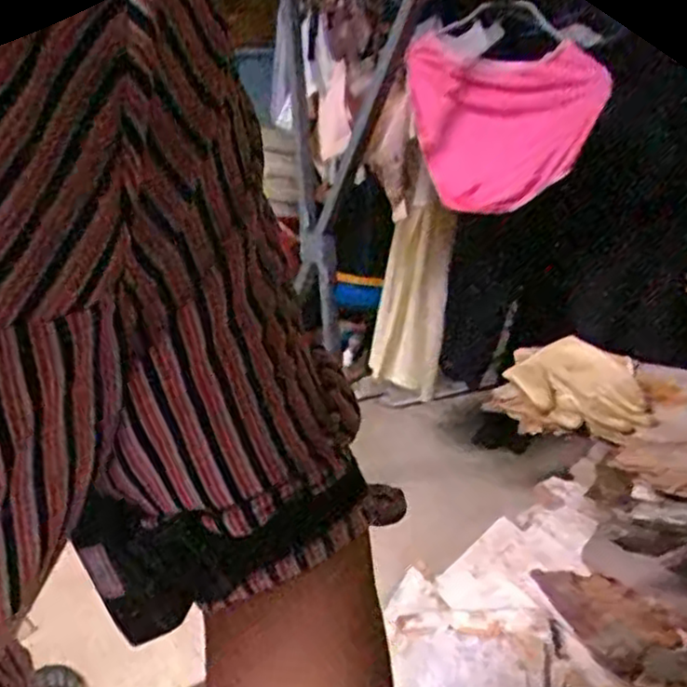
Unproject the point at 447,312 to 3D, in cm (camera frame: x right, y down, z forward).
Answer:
(23.5, -7.1, 165.0)

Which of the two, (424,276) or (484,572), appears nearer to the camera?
(484,572)

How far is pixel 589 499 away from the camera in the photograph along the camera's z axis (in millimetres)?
984

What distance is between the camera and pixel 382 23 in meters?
1.299

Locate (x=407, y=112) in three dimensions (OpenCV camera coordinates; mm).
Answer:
(116, -422, 1328)

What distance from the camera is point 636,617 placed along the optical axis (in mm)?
833

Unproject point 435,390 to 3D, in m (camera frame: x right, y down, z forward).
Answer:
(0.225, 0.115, 1.783)

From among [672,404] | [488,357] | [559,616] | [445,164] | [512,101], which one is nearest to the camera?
[672,404]

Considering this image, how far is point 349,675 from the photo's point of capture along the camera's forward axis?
0.893 feet

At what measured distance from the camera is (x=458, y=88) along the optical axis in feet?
4.006

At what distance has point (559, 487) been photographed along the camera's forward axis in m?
1.106

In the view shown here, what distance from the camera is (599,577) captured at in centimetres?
90.0

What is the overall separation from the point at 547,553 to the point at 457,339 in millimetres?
711

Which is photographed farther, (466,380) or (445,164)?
(466,380)

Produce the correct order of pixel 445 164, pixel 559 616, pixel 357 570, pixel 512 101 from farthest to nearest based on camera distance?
pixel 445 164 > pixel 512 101 > pixel 559 616 > pixel 357 570

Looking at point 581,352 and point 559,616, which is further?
point 559,616

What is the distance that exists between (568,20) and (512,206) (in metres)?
0.298

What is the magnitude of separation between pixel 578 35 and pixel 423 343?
84.1cm

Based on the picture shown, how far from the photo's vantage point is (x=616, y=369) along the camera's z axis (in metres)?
0.754

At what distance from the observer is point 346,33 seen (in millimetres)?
1428

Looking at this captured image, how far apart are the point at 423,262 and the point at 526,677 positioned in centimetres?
102.4

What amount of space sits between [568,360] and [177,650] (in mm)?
925

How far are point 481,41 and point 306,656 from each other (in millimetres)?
1214
